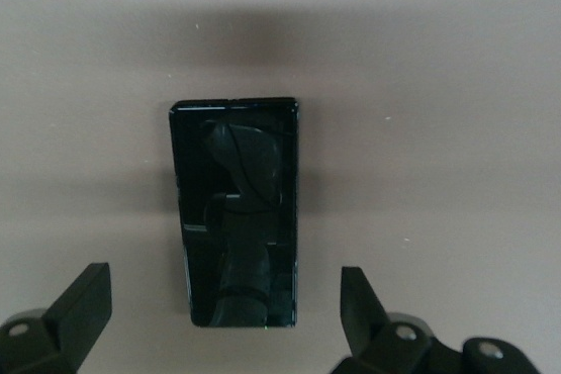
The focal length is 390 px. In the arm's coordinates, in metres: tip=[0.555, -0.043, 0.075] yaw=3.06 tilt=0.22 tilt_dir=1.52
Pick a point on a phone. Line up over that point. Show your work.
Phone: pixel (235, 213)
Where the gripper would land: (234, 194)
Offset right in the picture ≈ 0.000 m
Offset up in the picture ≈ -0.013 m
Picture right, in the arm's axes = (cos(yaw), sin(yaw)) = (cos(3.06), sin(3.06)) = (-0.997, 0.082)
Picture up, in the arm's axes = (-sin(yaw), cos(yaw)) = (-0.082, -0.997)
Move = offset right · picture right + offset up · picture up = 0.000 · (-0.997, 0.082) + (-0.013) · (-0.082, -0.997) = (0.001, 0.013) m
Target = tip + move = (0.555, -0.043) + (0.001, 0.013) = (0.556, -0.030) m
Length of the move = √(0.001² + 0.013²) = 0.013 m
Lined up before the move (within 0.02 m)? 0.013 < 0.02, so yes
